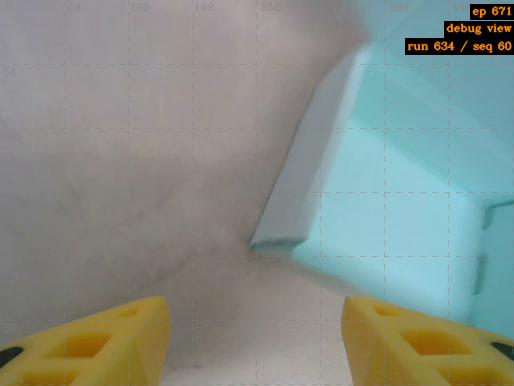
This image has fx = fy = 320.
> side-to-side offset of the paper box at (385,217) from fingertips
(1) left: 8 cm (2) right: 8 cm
2
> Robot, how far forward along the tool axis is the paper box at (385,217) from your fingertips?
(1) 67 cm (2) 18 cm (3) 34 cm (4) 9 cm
4
